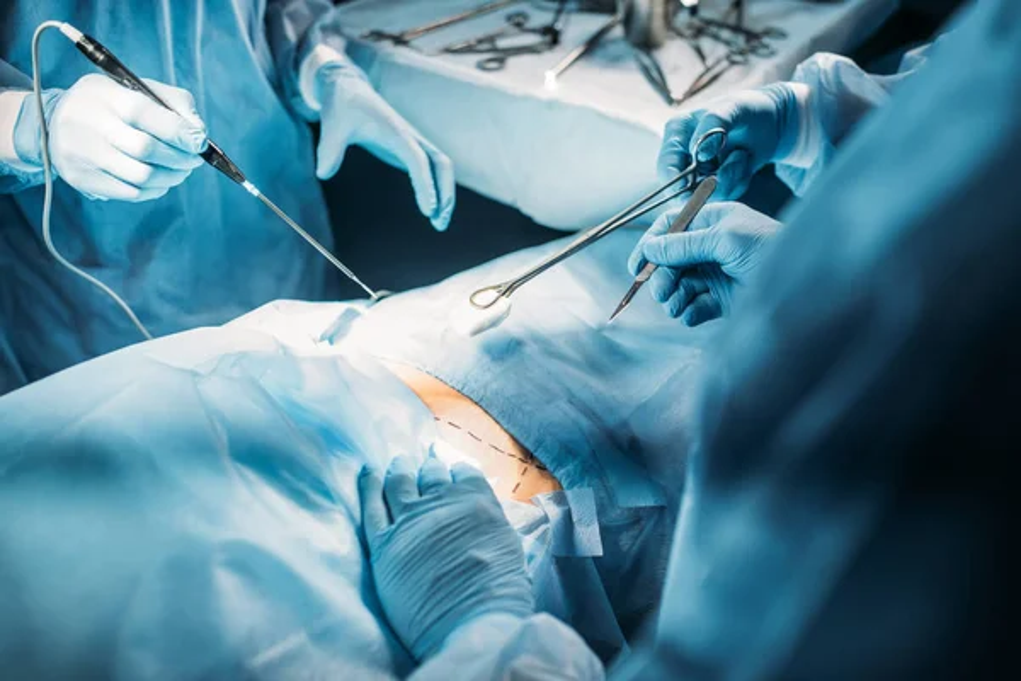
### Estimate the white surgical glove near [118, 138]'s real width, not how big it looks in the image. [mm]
91

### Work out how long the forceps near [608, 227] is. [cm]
27.4

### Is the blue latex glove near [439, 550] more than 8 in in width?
no

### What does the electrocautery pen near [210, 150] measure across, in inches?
0.5

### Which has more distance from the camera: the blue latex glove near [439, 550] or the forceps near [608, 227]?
forceps

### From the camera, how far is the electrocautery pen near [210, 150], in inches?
31.5

